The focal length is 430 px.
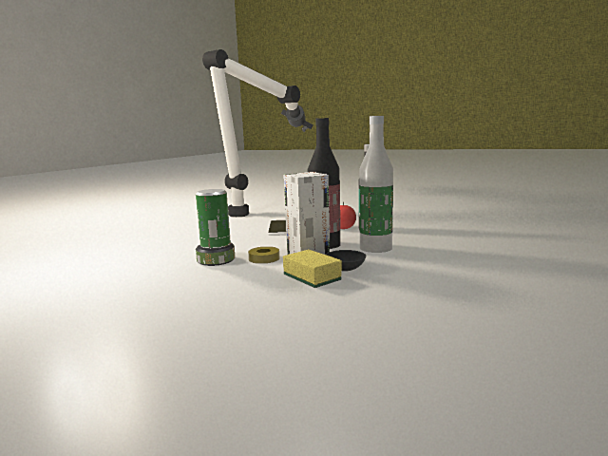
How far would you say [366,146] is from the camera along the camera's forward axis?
1.117 meters

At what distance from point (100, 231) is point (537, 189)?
1.628 metres

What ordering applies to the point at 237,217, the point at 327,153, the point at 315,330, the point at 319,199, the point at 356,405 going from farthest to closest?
the point at 237,217 → the point at 327,153 → the point at 319,199 → the point at 315,330 → the point at 356,405

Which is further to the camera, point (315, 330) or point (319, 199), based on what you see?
point (319, 199)

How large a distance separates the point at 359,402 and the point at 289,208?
1.689 ft

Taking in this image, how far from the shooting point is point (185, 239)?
113.9 cm

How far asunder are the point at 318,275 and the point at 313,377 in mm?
285

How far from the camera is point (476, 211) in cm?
136.3

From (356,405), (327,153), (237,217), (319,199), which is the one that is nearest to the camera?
(356,405)

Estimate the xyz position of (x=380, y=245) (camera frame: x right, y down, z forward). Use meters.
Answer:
(0.173, 0.040, 0.964)

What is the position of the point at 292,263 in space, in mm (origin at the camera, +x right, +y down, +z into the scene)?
(-23, 68, 816)

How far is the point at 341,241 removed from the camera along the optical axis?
106.8cm

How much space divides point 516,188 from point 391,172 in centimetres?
107.9

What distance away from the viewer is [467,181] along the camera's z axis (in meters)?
2.005

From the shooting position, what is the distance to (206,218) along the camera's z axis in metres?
0.894

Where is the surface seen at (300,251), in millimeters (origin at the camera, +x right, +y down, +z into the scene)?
(-7, 48, 883)

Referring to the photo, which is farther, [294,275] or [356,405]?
[294,275]

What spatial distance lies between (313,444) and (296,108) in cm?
123.2

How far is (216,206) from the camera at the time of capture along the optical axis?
89.1cm

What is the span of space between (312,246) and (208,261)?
8.82 inches

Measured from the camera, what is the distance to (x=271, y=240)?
43.30 inches

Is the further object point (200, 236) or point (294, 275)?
point (200, 236)

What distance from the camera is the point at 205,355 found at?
556 millimetres
